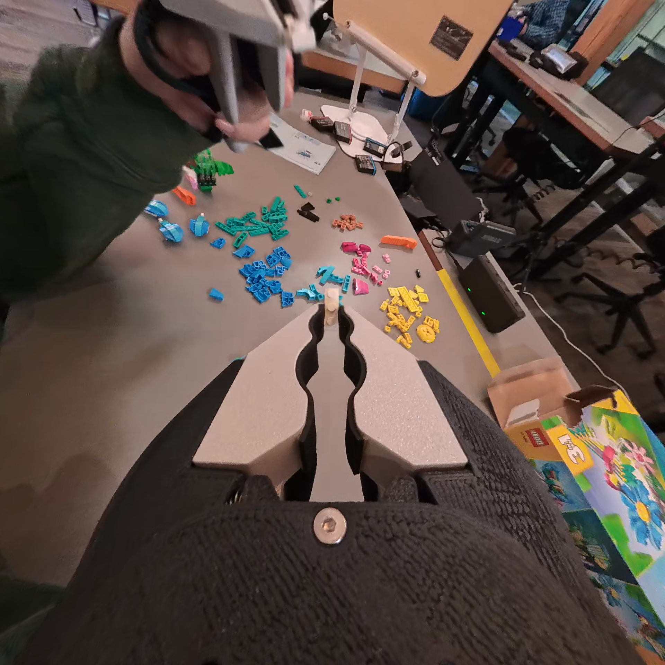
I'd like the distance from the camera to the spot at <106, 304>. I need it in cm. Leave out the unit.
31.4

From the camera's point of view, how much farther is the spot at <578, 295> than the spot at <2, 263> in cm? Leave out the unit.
156.3

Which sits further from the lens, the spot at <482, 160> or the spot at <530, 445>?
spot at <482, 160>

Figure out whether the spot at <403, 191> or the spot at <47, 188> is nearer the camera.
spot at <47, 188>

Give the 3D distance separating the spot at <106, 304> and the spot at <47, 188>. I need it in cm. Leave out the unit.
13.8

